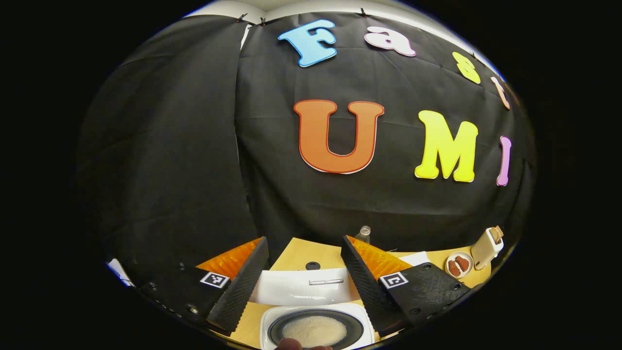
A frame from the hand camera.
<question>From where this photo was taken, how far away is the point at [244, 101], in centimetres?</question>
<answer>The camera is 51.0 cm from the point at [244, 101].</answer>
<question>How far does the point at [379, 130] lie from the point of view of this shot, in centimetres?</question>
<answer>Roughly 45.4 cm.</answer>
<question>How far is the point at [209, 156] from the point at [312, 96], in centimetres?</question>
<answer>Somewhere around 44.0 cm.</answer>
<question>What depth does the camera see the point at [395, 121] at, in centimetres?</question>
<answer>The point at [395, 121] sits about 43.1 cm away.</answer>
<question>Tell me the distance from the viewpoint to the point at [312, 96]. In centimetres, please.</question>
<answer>The point at [312, 96] sits about 47.9 cm away.</answer>
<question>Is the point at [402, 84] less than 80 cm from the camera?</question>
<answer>yes</answer>
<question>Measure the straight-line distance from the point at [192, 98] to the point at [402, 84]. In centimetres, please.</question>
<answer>Roughly 73.5 cm.</answer>
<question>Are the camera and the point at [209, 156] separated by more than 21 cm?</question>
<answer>yes</answer>
